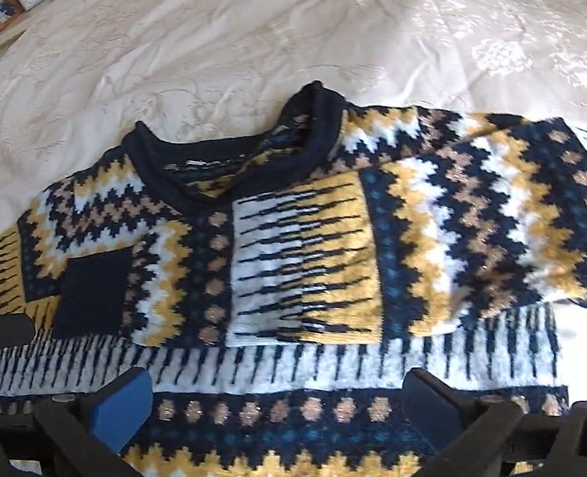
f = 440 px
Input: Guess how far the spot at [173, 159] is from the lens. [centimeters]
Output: Its depth is about 37.2 cm.
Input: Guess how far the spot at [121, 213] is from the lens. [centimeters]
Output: Its depth is about 34.7 cm.
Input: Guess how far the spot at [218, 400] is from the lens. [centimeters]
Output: Its depth is about 23.3 cm.
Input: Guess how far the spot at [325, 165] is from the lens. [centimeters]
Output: Its depth is about 31.4 cm.
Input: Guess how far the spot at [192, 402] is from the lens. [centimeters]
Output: Its depth is about 23.7 cm.
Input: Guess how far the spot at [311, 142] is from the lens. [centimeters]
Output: Its depth is about 31.2 cm.
